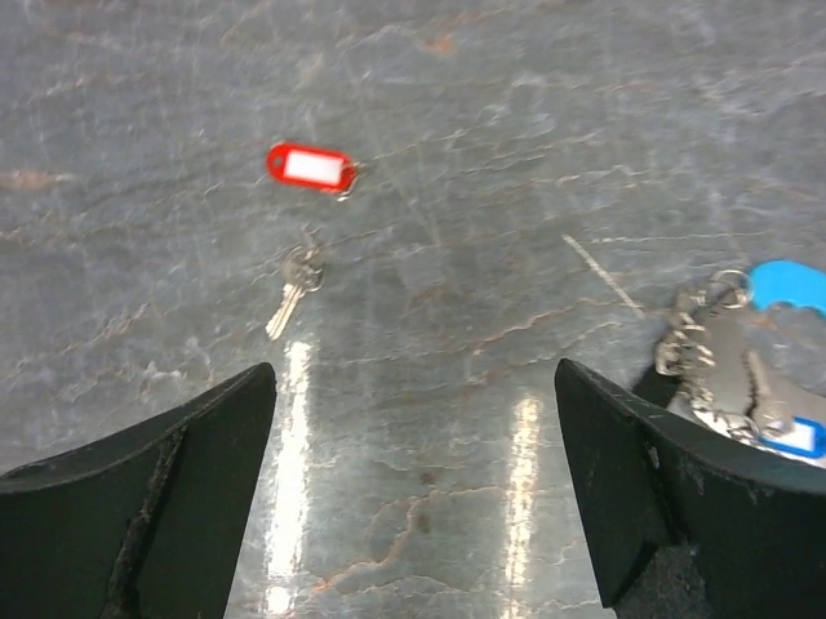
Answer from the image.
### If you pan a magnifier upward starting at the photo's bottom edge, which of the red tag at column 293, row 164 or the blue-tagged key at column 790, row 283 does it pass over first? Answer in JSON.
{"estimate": "the blue-tagged key"}

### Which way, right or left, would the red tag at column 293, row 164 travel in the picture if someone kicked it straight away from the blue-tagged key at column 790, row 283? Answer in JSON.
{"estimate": "left"}

